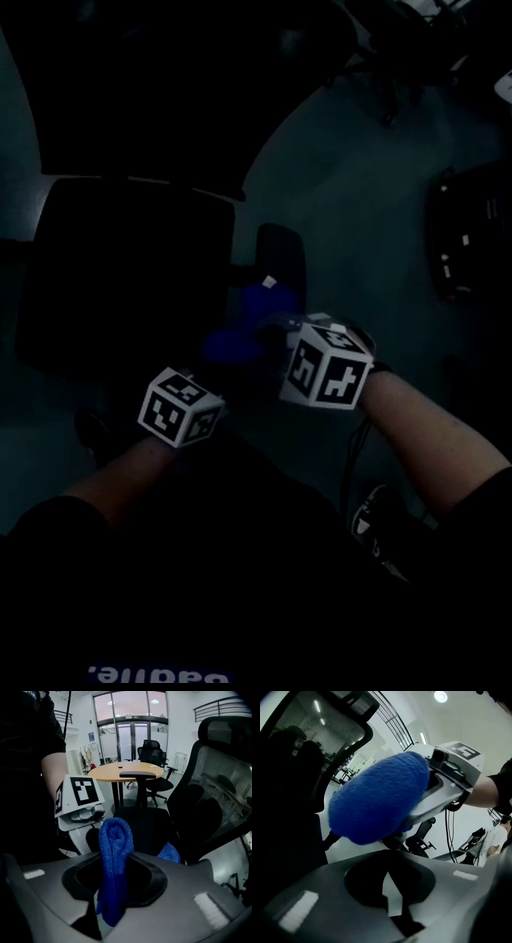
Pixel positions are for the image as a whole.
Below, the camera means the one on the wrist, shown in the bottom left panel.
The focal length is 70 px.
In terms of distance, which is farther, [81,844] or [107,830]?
[81,844]

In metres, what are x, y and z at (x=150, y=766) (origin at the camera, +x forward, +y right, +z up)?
(0.905, 0.366, 0.704)

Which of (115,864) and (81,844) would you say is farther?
(81,844)

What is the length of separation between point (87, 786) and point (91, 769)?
4.506m

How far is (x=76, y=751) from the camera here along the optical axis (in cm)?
263.7

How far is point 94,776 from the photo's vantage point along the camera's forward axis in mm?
654

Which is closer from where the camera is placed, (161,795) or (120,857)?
(120,857)

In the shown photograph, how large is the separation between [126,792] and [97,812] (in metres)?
1.918

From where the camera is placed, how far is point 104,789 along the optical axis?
80.70 inches

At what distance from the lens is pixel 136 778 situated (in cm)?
47.1

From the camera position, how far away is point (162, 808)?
1.441 metres

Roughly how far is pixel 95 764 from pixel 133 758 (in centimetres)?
211.0

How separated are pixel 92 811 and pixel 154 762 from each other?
1595 millimetres

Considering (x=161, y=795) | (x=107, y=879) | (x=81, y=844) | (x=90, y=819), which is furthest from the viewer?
(x=161, y=795)

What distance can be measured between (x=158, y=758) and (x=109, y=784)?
1617 millimetres

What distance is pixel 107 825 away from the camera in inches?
3.71

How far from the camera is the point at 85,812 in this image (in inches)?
4.98

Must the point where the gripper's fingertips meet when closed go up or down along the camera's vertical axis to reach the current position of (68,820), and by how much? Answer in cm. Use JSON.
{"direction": "up", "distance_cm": 4.2}

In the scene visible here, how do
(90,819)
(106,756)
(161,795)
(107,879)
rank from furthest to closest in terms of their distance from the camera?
(106,756)
(161,795)
(90,819)
(107,879)

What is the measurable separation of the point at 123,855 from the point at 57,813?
125mm

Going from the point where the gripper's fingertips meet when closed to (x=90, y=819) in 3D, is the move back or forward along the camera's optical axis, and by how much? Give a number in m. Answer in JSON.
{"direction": "forward", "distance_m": 0.035}

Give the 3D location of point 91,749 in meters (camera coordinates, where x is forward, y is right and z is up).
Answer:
(2.741, -1.660, 3.484)

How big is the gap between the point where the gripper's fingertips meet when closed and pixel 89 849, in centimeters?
5.5

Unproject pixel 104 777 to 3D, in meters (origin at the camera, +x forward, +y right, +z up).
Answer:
(0.621, -0.189, 0.371)

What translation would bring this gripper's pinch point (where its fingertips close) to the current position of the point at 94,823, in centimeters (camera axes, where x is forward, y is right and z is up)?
(4.5, -4.7, 3.5)

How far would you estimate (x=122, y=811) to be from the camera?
608 mm

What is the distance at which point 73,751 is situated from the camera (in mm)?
2563
